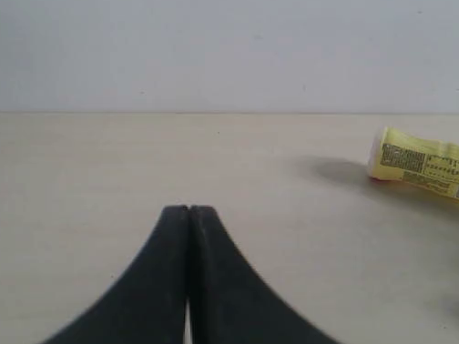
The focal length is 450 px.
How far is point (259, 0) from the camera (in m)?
0.641
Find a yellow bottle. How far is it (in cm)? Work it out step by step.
Pixel: (432, 167)
Endpoints: (423, 189), (438, 141)
Apparent size = sqrt((438 - 423)^2 + (189 - 141)^2) = 50 px
True size: about 5.8 cm
Distance = focal length * true size / apparent size = 450 * 5.8 / 50 = 52.2 cm
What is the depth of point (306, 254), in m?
0.425
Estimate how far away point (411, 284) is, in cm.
39.2
